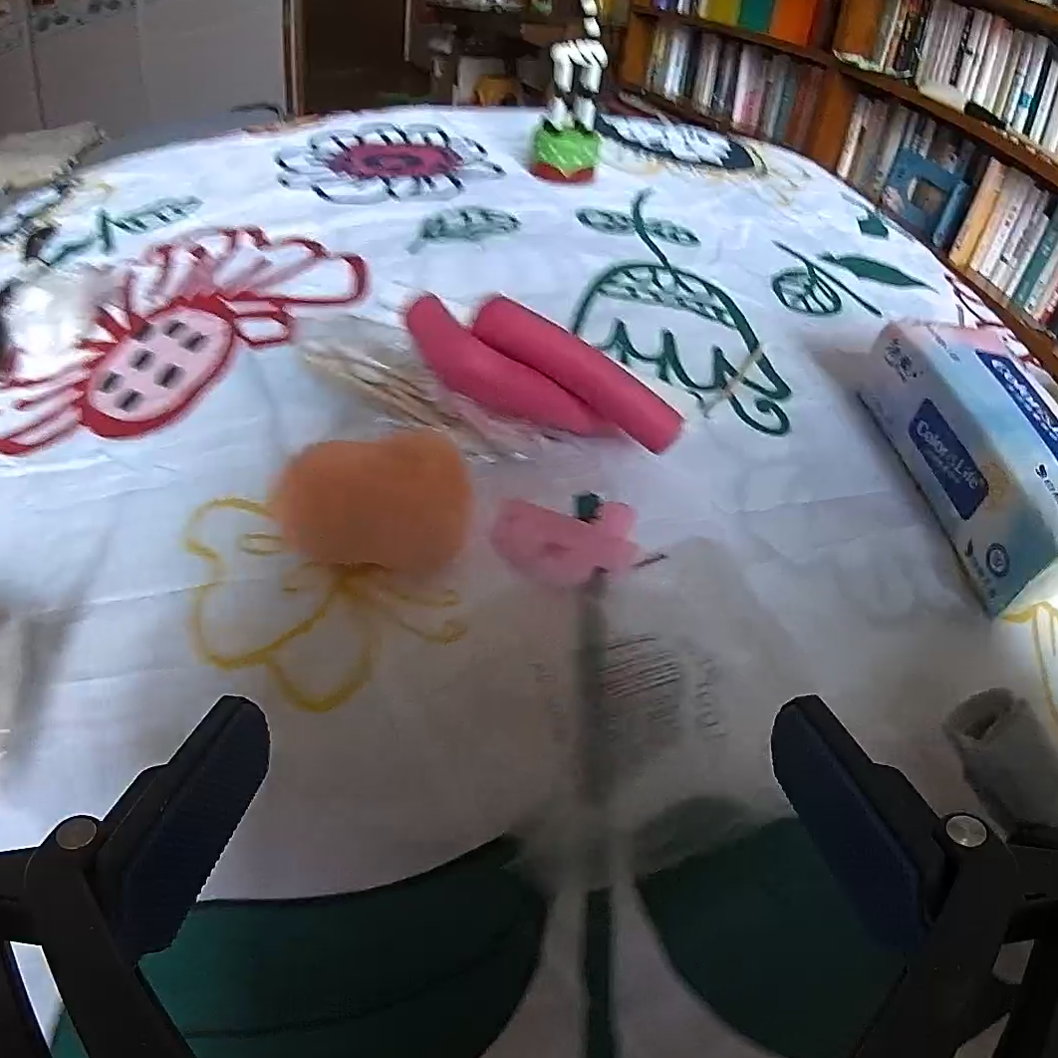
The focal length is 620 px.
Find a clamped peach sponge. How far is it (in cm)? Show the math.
Pixel: (390, 501)
Edge pixels: (372, 440), (372, 564)
Apparent span = 564 - 440 = 124 px
Real span ≈ 3.3 cm
Depth = focal length × real span / apparent span = 620 × 3.3 / 124 = 16.5 cm
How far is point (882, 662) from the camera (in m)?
0.168
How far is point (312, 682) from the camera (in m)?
0.149
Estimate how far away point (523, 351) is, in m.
0.180
